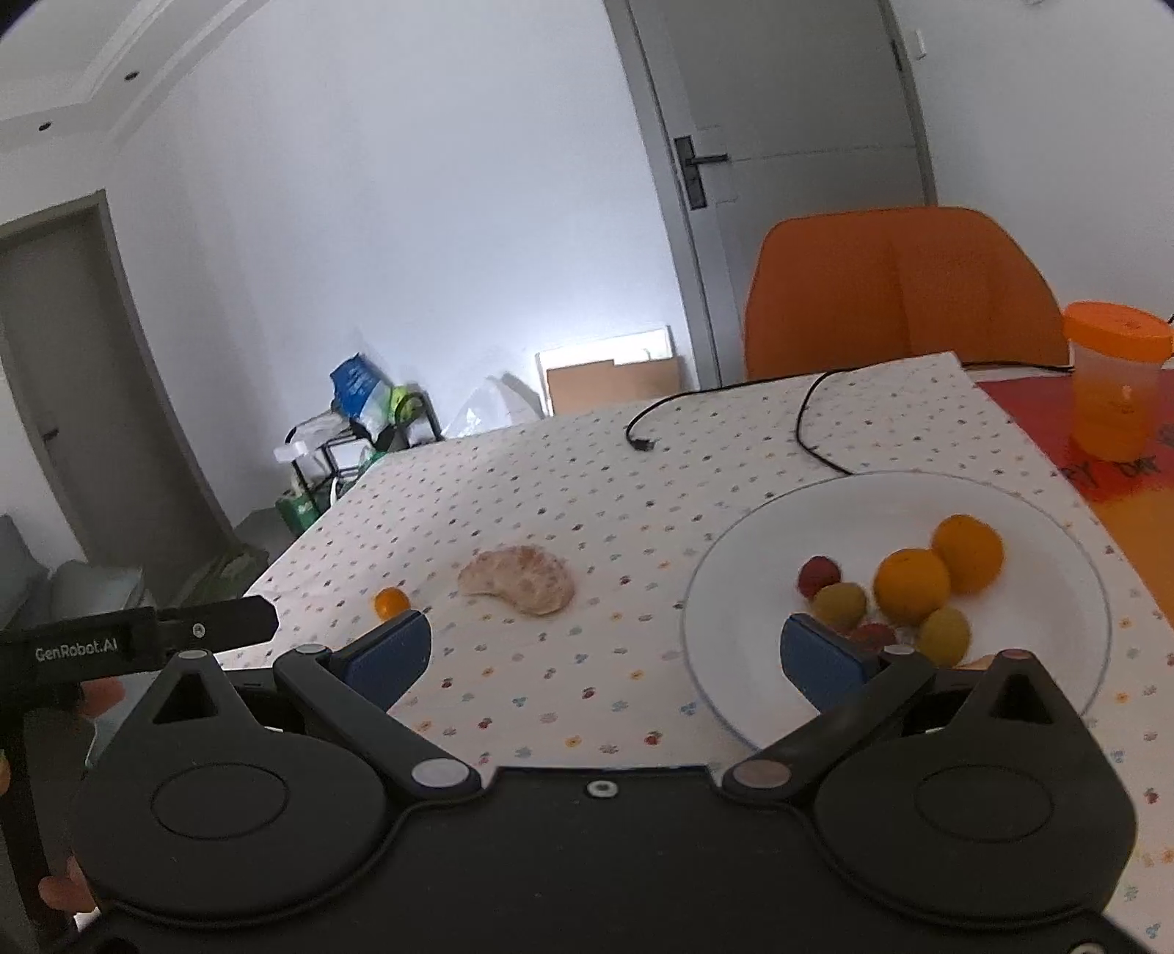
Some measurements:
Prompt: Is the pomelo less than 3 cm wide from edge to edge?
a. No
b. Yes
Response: a. No

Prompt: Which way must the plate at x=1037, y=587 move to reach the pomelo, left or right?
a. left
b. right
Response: a. left

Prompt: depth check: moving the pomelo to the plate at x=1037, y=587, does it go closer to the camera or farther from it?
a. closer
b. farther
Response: a. closer

